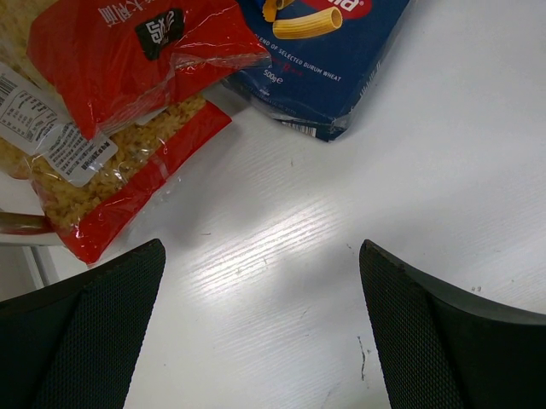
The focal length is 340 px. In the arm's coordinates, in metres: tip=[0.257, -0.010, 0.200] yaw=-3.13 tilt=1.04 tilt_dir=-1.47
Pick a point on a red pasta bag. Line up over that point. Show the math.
Red pasta bag: pixel (122, 60)
Spot straight below the gripper: (296, 252)
Gap right in the image ≈ -0.103 m
Gap up in the image ≈ 0.124 m
Image right, in the arm's axes = (cos(yaw), sin(yaw)) = (cos(-3.13), sin(-3.13)) = (-1.000, -0.012)
Image up, in the arm's axes = (-sin(yaw), cos(yaw)) = (0.012, -1.000)
Move = gap right × image right + gap up × image up = -0.103 × (-1.000, -0.012) + 0.124 × (0.012, -1.000) = (0.104, -0.123) m
Goal = tip + move = (0.257, -0.010) + (0.104, -0.123) = (0.361, -0.133) m
Distance to move = √(0.104² + (-0.123)²) = 0.161 m
Lined up to begin with (within 0.02 m)? 0.161 ≥ 0.02, so no
